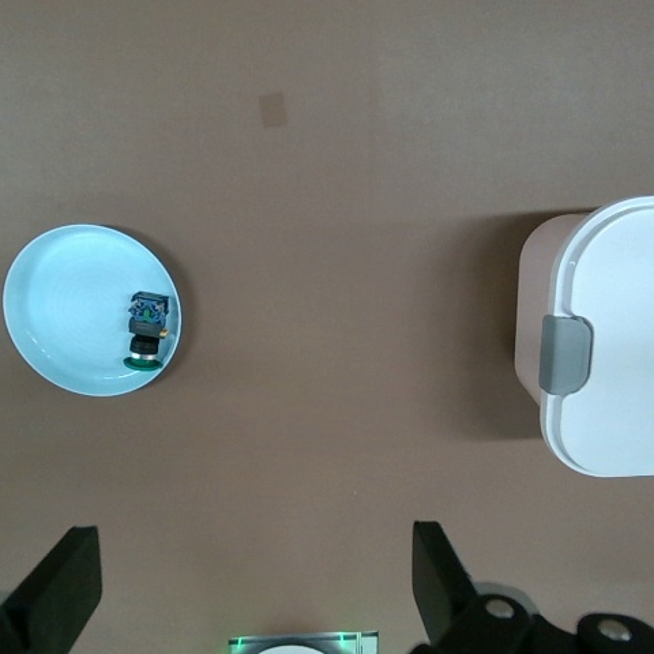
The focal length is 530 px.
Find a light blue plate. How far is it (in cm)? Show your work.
Position in the image: (72, 282)
Endpoints: (4, 310), (180, 310)
Apparent size = 180 - 4 = 176 px
Actual size ≈ 18.3 cm
Distance = focal length * actual size / apparent size = 530 * 18.3 / 176 = 55.1 cm
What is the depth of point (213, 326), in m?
0.569
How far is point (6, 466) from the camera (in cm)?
61.9
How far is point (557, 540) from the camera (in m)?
0.647
